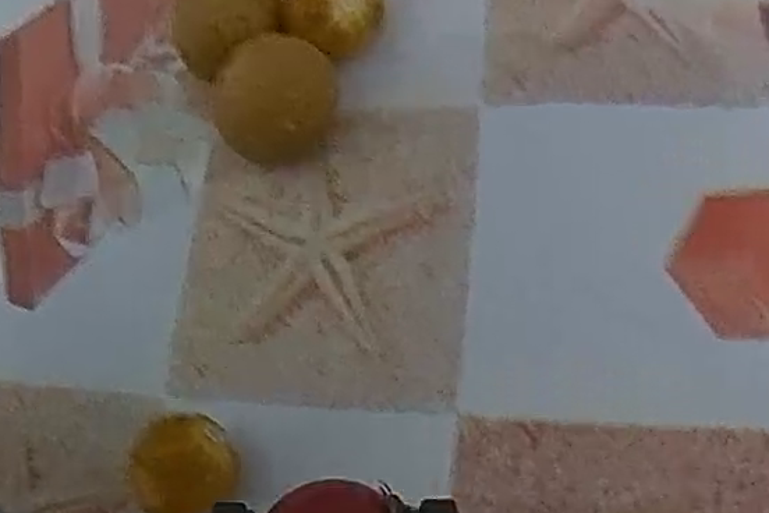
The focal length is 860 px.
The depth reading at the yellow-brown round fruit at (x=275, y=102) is 17.1 centimetres.
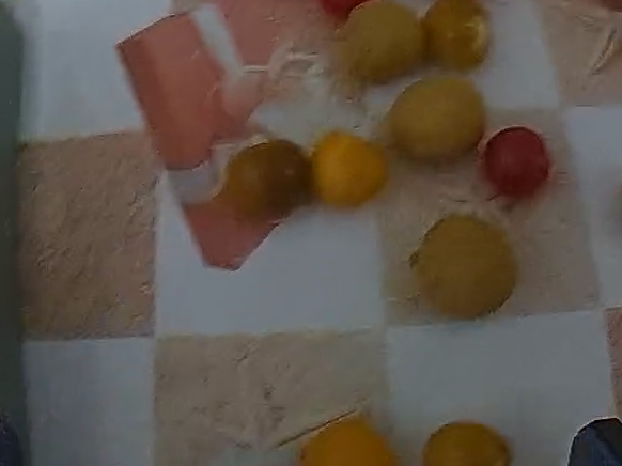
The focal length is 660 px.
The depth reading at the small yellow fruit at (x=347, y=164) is 17.4 centimetres.
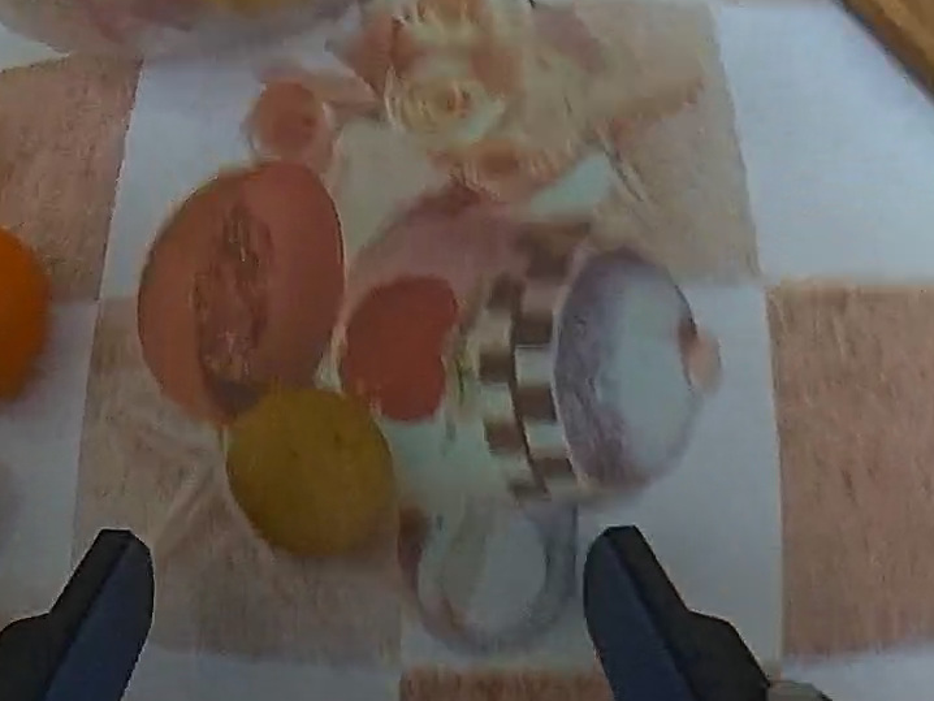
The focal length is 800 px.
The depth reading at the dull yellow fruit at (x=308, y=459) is 11.4 centimetres.
